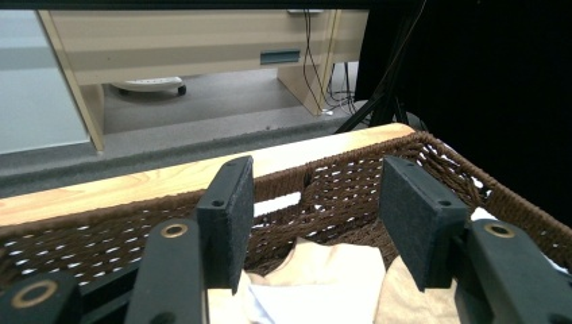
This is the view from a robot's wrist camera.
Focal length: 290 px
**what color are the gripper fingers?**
The gripper fingers are dark grey to black.

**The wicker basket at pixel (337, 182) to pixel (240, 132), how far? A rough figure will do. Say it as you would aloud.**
One hundred thirty-four centimetres

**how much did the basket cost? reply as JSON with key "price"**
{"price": "can't tell from the photo"}

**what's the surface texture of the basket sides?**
woven, with open gaps

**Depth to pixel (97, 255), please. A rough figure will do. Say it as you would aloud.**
Twenty-two centimetres

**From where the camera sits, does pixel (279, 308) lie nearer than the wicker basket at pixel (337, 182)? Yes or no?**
Yes

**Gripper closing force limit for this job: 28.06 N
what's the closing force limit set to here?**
The closing force limit is 28.06 N.

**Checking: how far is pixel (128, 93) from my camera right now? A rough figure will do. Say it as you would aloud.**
One hundred eighty-four centimetres

